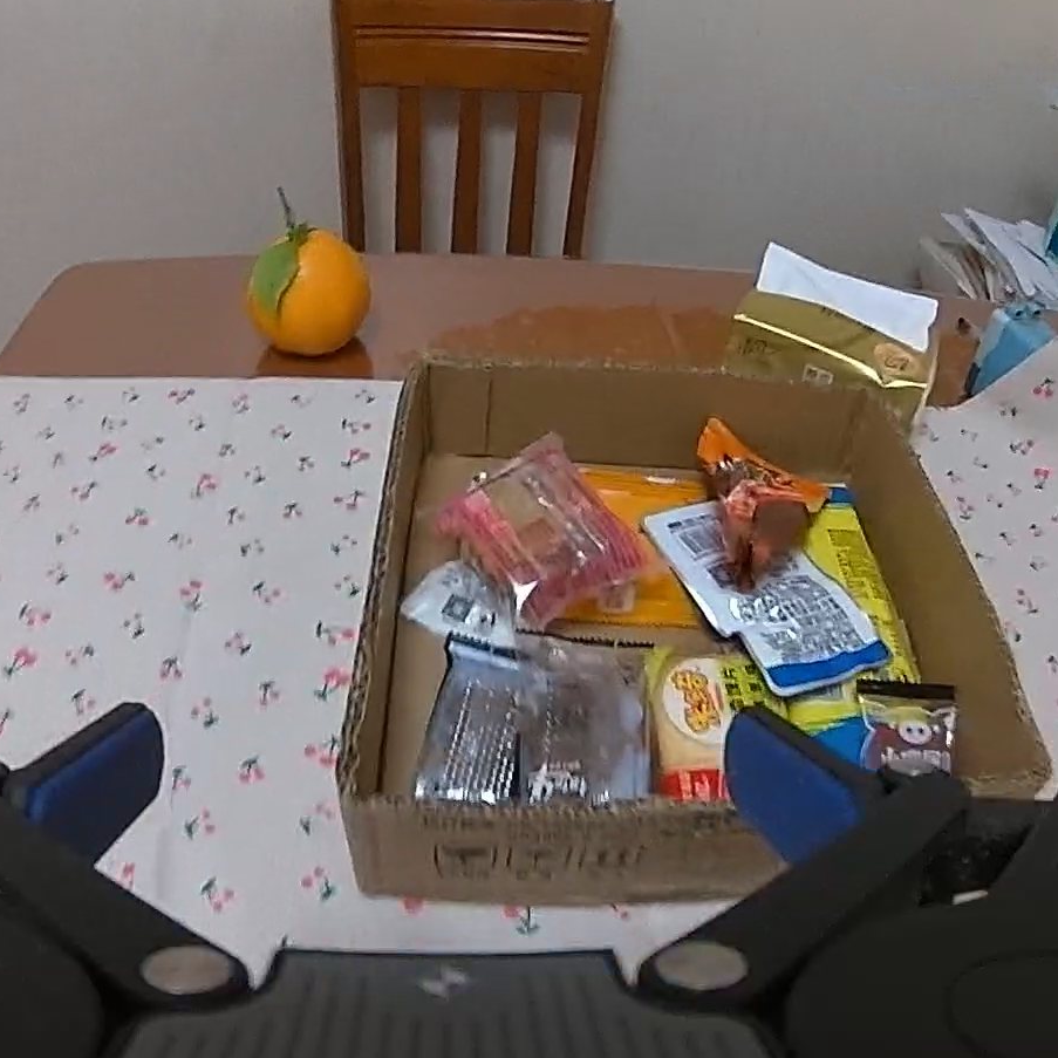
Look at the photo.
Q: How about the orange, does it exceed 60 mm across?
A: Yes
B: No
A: A
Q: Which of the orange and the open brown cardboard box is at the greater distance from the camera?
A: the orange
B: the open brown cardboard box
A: A
